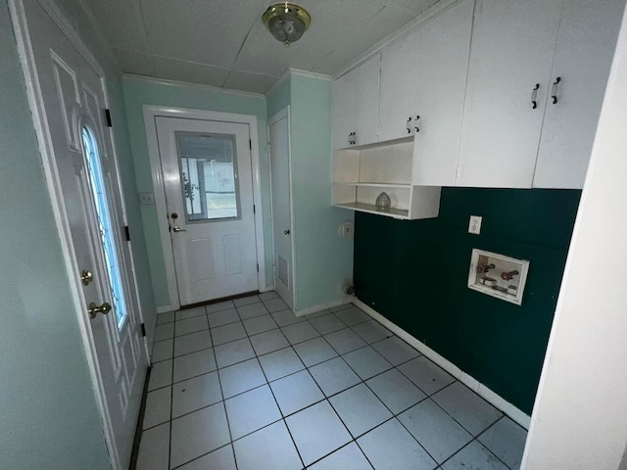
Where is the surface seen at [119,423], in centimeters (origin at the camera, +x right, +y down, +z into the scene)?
(-93, 90, 116)

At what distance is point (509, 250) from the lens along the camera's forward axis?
55.6 inches

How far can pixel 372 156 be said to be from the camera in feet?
7.69

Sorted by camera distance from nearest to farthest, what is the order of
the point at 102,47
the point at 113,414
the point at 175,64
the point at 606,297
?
the point at 606,297
the point at 113,414
the point at 102,47
the point at 175,64

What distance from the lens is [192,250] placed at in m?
2.74

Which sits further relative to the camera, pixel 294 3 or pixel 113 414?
pixel 294 3

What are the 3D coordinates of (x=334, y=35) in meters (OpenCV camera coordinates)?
(0.14, -1.37, 1.67)

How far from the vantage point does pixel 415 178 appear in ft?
5.36

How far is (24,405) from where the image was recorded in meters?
0.58

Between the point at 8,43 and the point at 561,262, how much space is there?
227cm

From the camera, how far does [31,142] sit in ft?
2.43

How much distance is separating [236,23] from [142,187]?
1.75 meters

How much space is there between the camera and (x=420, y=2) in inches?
53.7

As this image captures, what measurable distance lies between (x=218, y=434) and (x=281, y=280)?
1.70m

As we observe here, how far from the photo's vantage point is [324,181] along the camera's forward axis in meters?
2.52

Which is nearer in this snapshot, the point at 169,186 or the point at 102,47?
the point at 102,47

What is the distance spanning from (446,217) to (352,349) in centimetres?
134

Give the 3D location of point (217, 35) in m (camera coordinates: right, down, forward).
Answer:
(-0.65, -1.34, 1.64)

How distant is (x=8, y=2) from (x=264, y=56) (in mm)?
1518

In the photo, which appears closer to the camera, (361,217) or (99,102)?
(99,102)

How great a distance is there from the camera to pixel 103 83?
156 cm

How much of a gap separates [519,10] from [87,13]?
2197 mm

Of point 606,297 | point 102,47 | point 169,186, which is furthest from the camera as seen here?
point 169,186
